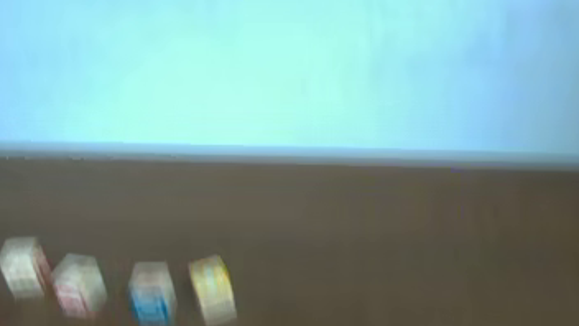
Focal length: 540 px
What's the distance to point (189, 158) from the camera position, in centimetres? Leave out the unit. Answer: 69.8
the depth at point (94, 96), in centimetres? Leave out the unit. Answer: 69.1
What's the depth of point (344, 162) in this frame, in centimetres? Leave out the unit. Answer: 67.4
depth from camera for point (273, 132)
In centimetres, please. Leave out the unit. Answer: 68.8
